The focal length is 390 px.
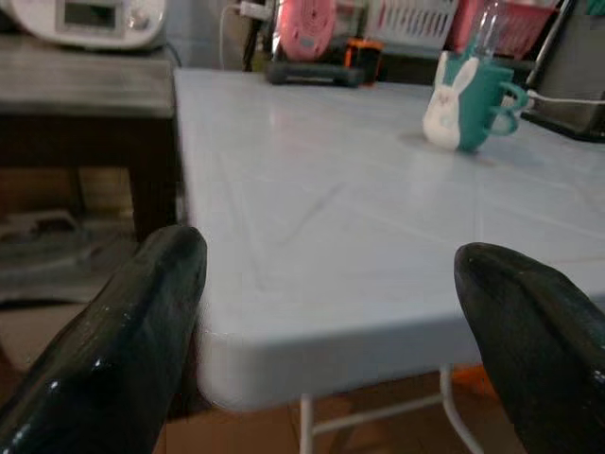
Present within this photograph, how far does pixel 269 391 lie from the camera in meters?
0.165

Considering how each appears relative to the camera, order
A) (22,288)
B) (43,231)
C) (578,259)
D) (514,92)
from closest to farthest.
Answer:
(578,259), (514,92), (22,288), (43,231)

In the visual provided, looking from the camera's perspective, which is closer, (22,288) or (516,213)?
(516,213)

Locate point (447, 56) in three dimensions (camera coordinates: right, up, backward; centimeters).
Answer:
(15.8, 18.6, -41.8)

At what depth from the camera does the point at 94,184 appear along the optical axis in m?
1.004

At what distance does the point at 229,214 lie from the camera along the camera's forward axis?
25.2 centimetres

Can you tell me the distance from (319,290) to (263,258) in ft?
0.127

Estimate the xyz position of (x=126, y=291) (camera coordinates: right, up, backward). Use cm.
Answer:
(-3.2, -1.2, -6.8)

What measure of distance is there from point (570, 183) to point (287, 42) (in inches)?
21.96

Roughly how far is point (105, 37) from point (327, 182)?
2.242 feet

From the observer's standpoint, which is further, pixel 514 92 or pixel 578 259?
pixel 514 92

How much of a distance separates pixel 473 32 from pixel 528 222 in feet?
2.562

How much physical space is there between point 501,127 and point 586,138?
0.319 meters

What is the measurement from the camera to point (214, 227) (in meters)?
0.235

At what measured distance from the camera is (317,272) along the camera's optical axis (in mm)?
205

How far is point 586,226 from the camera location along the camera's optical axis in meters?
0.307

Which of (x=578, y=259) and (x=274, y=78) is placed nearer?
(x=578, y=259)

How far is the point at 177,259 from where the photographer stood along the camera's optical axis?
8.2 cm

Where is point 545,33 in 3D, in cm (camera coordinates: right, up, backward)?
(64.5, 51.3, -101.1)

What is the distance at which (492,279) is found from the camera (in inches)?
3.35

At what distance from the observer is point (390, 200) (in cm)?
29.9

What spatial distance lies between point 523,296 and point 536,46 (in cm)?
121.5

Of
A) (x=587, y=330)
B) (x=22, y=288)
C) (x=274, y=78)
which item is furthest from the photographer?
(x=22, y=288)
